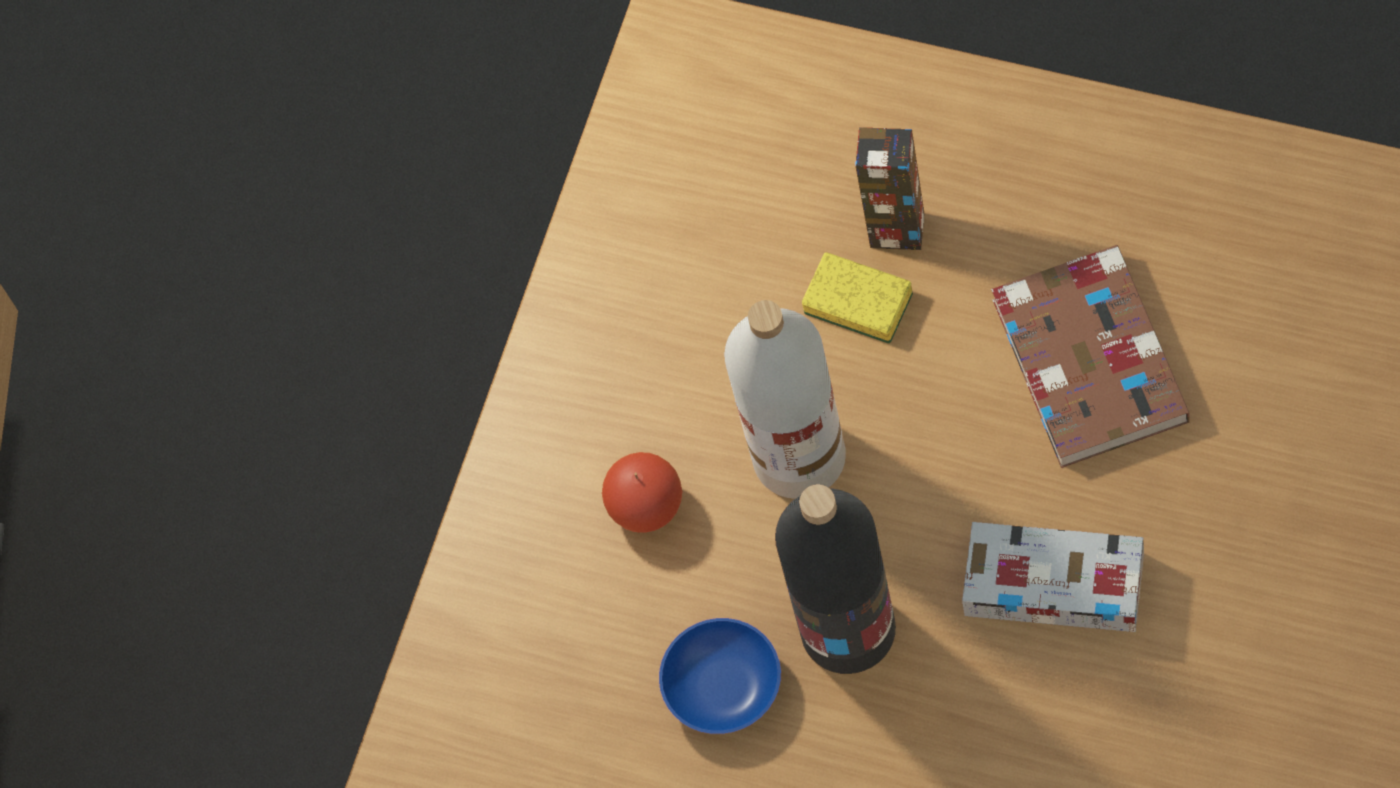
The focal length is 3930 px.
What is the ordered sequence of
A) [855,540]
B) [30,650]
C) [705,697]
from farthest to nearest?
[30,650], [705,697], [855,540]

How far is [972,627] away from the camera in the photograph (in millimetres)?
3597

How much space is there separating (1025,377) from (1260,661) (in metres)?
0.35

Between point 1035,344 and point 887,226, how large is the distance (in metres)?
0.18

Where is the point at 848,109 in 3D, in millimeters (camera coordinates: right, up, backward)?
(145, 277, -3829)

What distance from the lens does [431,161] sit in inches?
183.17

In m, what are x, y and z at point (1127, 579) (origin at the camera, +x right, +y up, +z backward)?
(0.387, -0.168, -3.555)

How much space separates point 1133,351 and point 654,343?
456mm

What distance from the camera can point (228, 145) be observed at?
4.69 m

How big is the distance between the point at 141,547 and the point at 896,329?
1153 mm

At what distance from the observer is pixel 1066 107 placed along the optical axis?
3802 millimetres

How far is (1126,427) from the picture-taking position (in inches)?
143.01

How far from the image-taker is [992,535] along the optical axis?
11.772 feet

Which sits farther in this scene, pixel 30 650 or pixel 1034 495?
pixel 30 650

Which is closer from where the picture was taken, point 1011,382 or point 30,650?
point 1011,382

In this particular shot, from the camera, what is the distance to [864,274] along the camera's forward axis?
12.225ft

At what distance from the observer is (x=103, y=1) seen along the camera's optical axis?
15.736 ft
